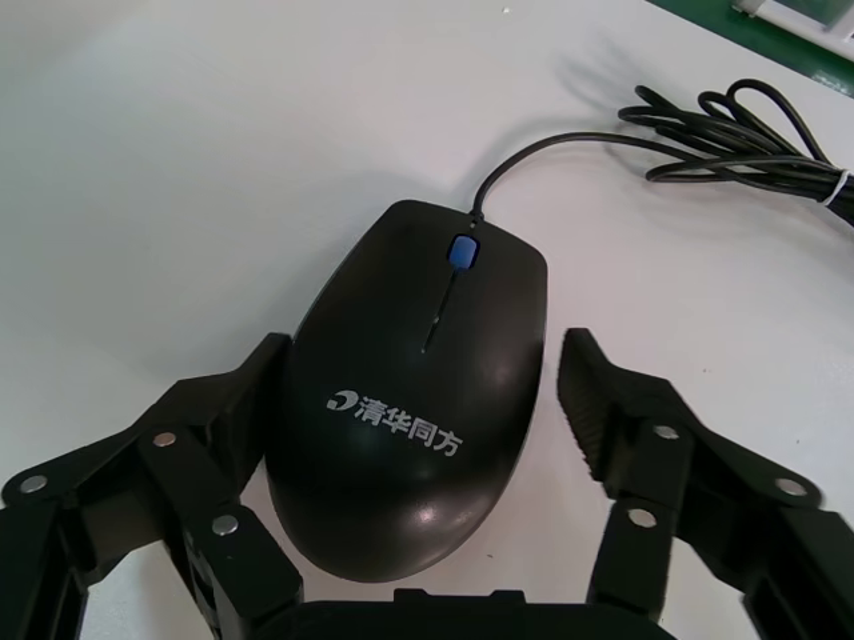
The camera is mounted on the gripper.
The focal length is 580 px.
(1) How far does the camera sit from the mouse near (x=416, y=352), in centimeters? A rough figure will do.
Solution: 14 centimeters, roughly.
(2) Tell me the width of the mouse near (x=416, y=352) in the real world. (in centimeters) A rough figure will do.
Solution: Roughly 6 centimeters.
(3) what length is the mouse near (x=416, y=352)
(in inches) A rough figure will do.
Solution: That's around 4 inches.
